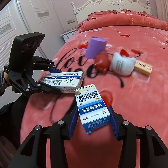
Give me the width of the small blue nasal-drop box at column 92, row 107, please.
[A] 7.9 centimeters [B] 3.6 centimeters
[B] 3.6 centimeters
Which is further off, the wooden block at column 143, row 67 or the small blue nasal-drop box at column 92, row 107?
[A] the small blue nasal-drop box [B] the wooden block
[B] the wooden block
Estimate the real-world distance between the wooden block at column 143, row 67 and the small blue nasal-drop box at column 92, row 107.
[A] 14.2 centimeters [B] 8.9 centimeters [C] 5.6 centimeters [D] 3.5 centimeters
[A] 14.2 centimeters
